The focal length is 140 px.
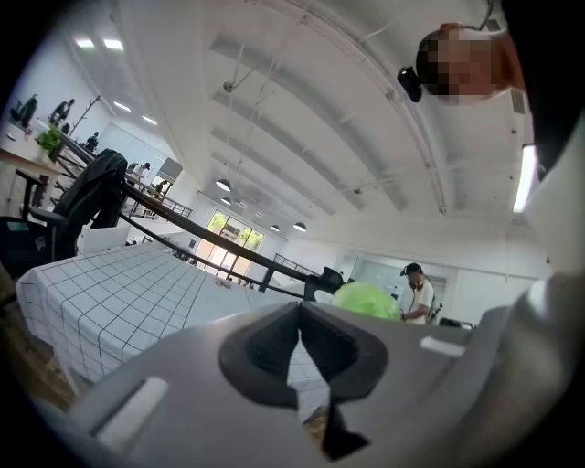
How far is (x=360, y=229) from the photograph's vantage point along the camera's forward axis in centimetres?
413.8

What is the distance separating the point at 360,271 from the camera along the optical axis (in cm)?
508.1

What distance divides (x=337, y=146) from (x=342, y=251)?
329.5 cm

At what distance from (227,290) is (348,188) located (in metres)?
3.825

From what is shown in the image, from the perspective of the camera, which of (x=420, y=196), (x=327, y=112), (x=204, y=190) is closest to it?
(x=327, y=112)

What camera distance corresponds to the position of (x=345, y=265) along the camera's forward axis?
5.081 meters

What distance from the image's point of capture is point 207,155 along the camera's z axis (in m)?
4.211

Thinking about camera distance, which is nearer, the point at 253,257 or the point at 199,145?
the point at 253,257

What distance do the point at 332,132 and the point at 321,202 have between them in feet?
8.995

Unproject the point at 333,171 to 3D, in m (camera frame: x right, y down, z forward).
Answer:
(1.020, -1.701, 3.465)

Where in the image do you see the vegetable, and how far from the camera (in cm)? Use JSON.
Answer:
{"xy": [366, 301], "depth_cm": 14.5}

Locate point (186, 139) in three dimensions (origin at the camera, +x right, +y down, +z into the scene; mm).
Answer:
(-2892, -2517, 2646)

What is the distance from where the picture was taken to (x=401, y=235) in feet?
10.113

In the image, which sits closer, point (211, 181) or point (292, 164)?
point (292, 164)

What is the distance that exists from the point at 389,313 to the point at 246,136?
4.613m

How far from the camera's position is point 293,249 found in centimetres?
603.9

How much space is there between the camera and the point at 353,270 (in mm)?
4899

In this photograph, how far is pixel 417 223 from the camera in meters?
2.909
